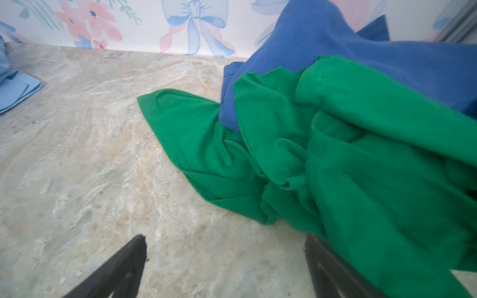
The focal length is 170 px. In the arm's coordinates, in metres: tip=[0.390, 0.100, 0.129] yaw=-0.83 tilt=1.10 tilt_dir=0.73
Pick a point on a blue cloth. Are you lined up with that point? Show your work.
Blue cloth: pixel (300, 30)
Spot straight below the gripper: (223, 261)
Gap right in the picture: about 0.093 m
Gap up in the picture: about 0.212 m
Picture right, in the arm's axes = (cos(yaw), sin(yaw)) = (cos(-0.83), sin(-0.83)) = (0.675, -0.738)
Picture up, in the arm's axes = (-sin(yaw), cos(yaw)) = (0.738, 0.675)
Move = gap right * picture right + gap up * picture up = 0.093 * (0.675, -0.738) + 0.212 * (0.738, 0.675) = (0.219, 0.074) m
New position = tip + move = (0.390, 0.100) + (0.219, 0.074) = (0.609, 0.174) m
Length of the move = sqrt(0.219^2 + 0.074^2) = 0.231 m
Lined up (within 0.02 m)? 0.231 >= 0.02, so no
